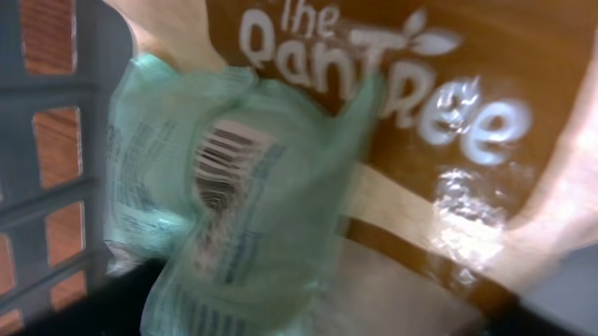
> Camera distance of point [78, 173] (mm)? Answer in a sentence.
I'd say 101 millimeters.
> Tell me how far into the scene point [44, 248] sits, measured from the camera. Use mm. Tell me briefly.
Maybe 102 millimeters.
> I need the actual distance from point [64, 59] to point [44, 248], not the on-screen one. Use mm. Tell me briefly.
About 65 millimeters.
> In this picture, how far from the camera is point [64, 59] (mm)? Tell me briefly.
Roughly 82 millimeters from the viewpoint.
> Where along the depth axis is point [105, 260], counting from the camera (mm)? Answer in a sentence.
It's roughly 130 millimeters from the lens.
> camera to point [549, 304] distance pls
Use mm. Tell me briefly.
About 94 millimeters.
